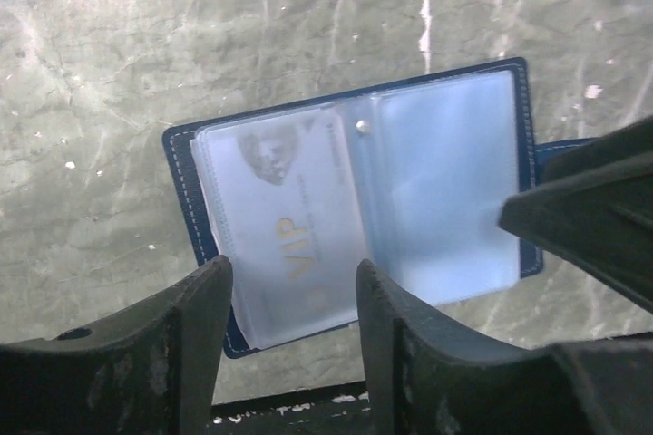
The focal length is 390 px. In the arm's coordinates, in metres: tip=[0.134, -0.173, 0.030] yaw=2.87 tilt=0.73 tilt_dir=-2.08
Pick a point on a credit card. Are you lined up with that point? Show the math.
Credit card: pixel (289, 218)
Spot straight below the gripper: (285, 253)
Error right in the image ≈ 0.002 m
Error up in the image ≈ 0.015 m
Image right, in the arm's axes = (cos(yaw), sin(yaw)) = (cos(2.87), sin(2.87)) = (-0.963, 0.268)
Image up, in the arm's axes = (-sin(yaw), cos(yaw)) = (-0.268, -0.963)
Move = error right * image right + error up * image up = 0.002 * (-0.963, 0.268) + 0.015 * (-0.268, -0.963) = (-0.006, -0.014) m
Goal = tip + move = (0.134, -0.173) + (-0.006, -0.014) = (0.128, -0.187) m
Distance to move = sqrt((-0.006)^2 + (-0.014)^2) = 0.015 m
Lined up (within 0.02 m)? 0.015 < 0.02, so yes
